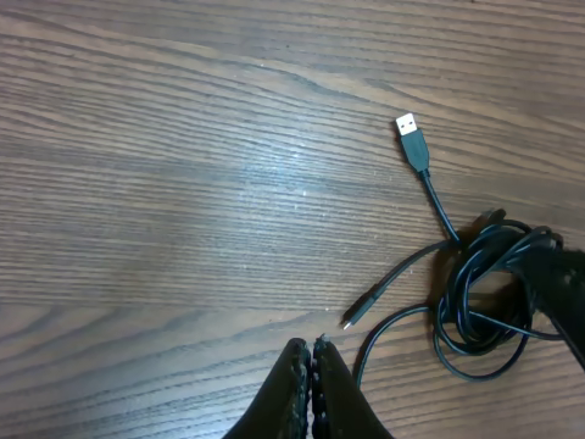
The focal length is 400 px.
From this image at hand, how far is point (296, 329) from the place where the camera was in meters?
0.266

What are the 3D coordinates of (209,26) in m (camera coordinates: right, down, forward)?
(-0.052, -0.121, 0.251)

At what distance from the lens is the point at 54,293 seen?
23.4 centimetres

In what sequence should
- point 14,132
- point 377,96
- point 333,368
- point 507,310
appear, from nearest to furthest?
point 333,368 < point 14,132 < point 377,96 < point 507,310

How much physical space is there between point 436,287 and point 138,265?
0.207 metres

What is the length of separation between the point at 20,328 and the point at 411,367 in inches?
9.89

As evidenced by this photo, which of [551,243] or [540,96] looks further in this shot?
[540,96]

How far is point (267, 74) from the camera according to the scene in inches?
10.22

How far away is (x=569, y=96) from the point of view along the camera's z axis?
1.039ft

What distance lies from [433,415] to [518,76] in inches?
10.75

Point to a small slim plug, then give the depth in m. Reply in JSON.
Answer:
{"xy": [355, 314], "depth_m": 0.273}

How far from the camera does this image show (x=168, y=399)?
0.816ft

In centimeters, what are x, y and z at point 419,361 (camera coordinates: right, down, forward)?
(9.5, 10.5, 28.7)

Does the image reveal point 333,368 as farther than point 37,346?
No

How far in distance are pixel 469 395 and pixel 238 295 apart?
198 millimetres

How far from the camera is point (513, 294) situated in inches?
11.99

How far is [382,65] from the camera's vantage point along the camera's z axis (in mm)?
278

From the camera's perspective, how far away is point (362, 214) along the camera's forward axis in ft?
0.905
